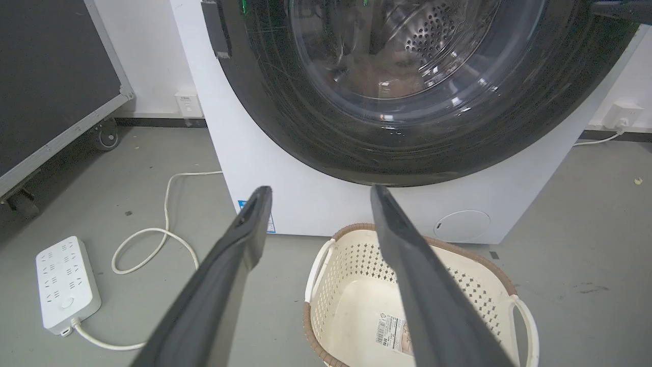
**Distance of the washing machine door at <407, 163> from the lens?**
389 millimetres

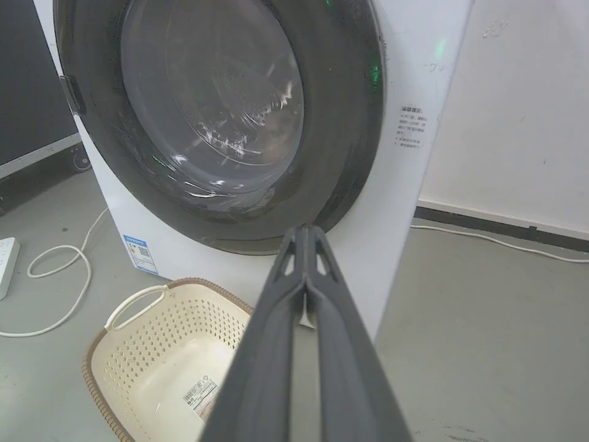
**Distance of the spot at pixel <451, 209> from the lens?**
923 millimetres

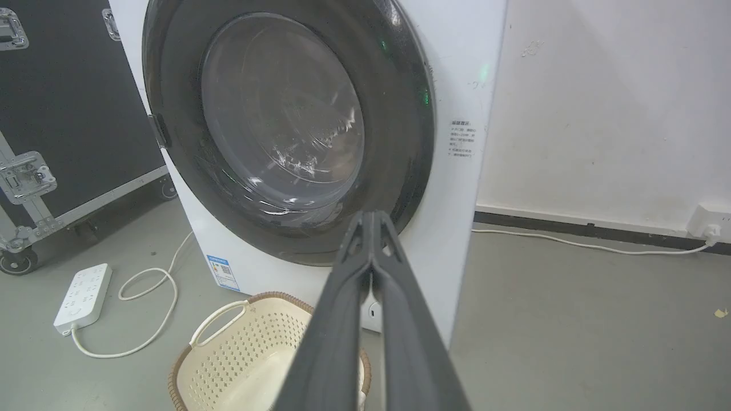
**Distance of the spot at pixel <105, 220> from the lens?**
1107 millimetres

